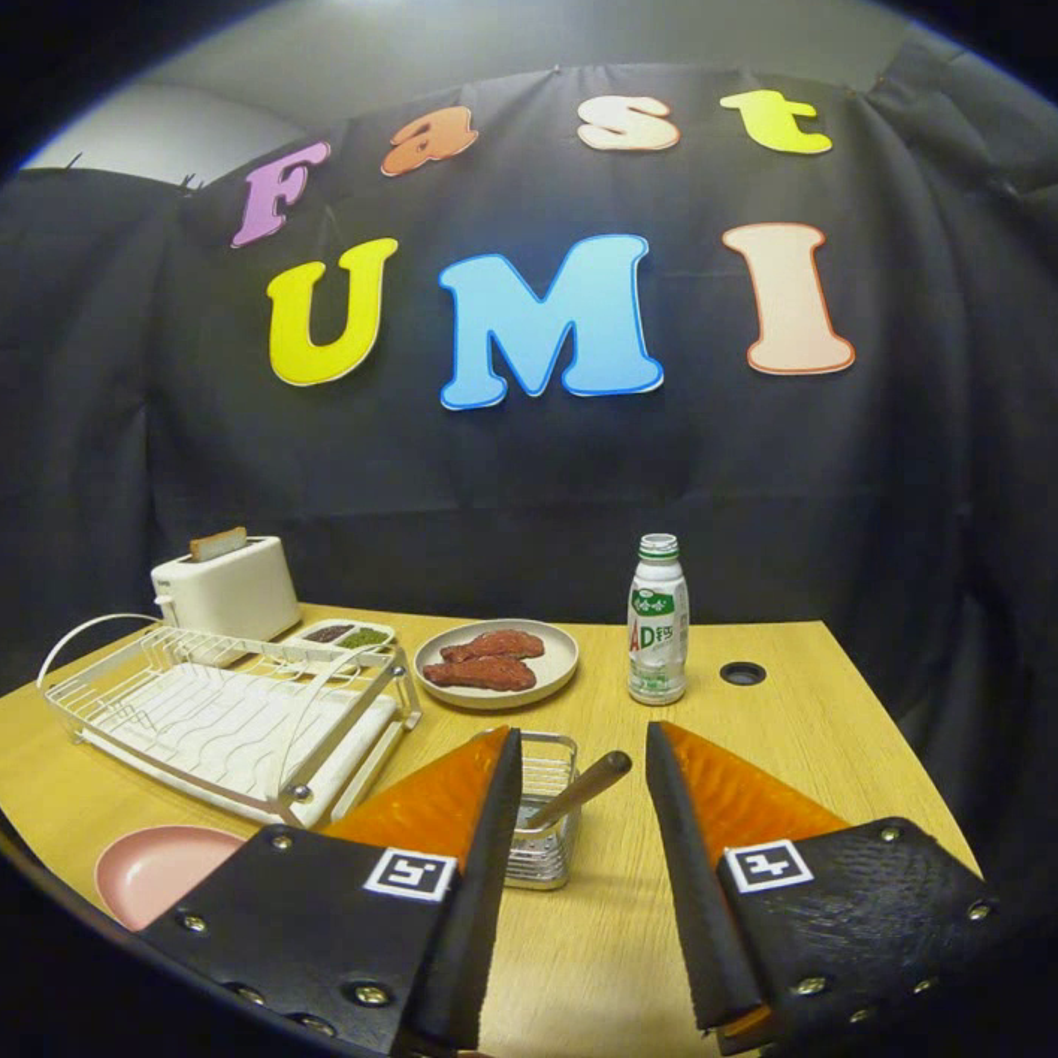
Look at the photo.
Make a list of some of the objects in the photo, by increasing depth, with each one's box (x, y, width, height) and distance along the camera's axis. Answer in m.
brown-handled utensil: [523, 750, 109, 79]; 0.173 m
white and green bottle: [628, 533, 61, 172]; 0.463 m
brown fried chicken: [423, 655, 113, 37]; 0.544 m
round white plate: [414, 619, 166, 92]; 0.595 m
white toaster: [151, 536, 149, 105]; 0.600 m
colorful letter: [722, 223, 133, 152]; 0.614 m
brown fried chicken: [441, 629, 103, 33]; 0.618 m
colorful letter: [438, 235, 225, 174]; 0.664 m
colorful letter: [267, 238, 132, 148]; 0.765 m

